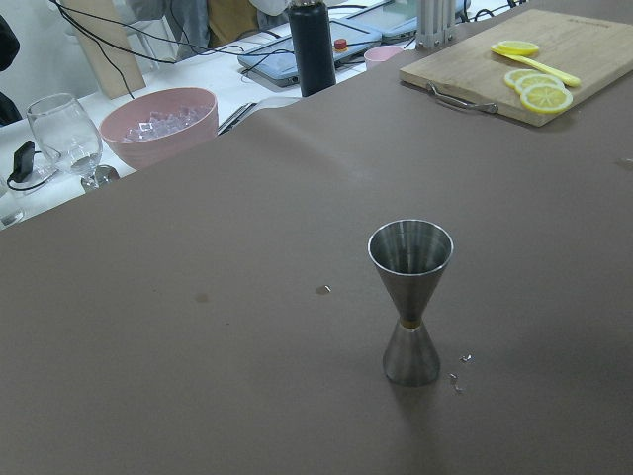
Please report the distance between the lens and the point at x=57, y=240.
0.517 meters.
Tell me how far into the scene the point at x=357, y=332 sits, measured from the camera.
0.365 meters.
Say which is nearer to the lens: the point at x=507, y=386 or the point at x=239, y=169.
The point at x=507, y=386.
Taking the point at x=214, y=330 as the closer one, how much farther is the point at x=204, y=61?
0.832 meters.
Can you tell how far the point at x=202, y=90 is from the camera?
0.811 meters.
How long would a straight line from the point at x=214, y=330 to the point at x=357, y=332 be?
0.121 meters.
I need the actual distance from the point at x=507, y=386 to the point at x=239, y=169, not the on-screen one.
0.396 meters.
